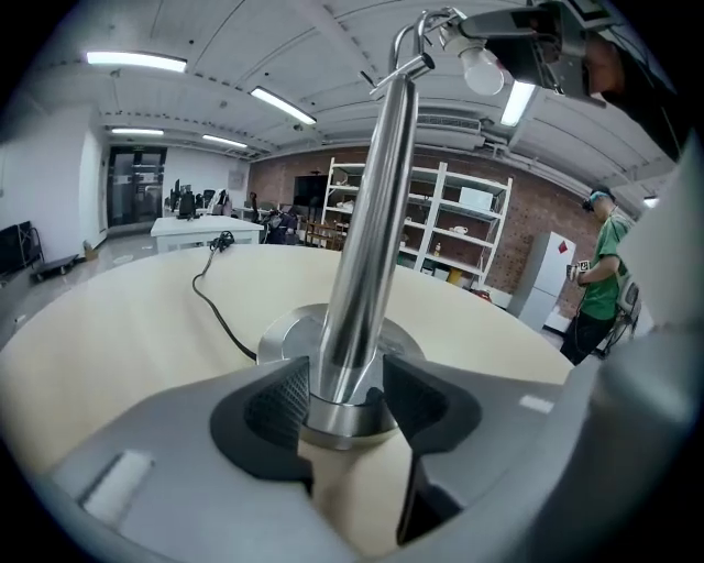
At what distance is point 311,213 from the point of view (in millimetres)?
3801

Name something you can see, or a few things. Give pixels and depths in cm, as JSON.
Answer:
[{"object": "chrome stem", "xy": [369, 242], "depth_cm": 8.8}]

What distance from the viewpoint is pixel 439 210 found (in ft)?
8.517

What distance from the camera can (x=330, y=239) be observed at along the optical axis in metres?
3.182

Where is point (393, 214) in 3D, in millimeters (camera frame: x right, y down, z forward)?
(26, -34, 84)

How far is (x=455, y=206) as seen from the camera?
6.519 ft

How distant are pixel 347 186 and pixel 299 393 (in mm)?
3463

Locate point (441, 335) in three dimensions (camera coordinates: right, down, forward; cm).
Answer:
(14.5, 8.9, 22.1)

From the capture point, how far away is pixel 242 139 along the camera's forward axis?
132.91 inches

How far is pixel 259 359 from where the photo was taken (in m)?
0.105

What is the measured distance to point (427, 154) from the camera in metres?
2.475

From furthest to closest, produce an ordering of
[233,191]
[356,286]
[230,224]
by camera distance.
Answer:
1. [233,191]
2. [230,224]
3. [356,286]

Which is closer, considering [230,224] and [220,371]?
[220,371]

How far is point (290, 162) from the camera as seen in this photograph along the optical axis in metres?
4.134

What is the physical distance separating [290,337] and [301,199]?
167.24 inches

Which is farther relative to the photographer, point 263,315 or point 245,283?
point 245,283

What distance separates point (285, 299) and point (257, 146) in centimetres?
590.0

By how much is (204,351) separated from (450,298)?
1.564ft
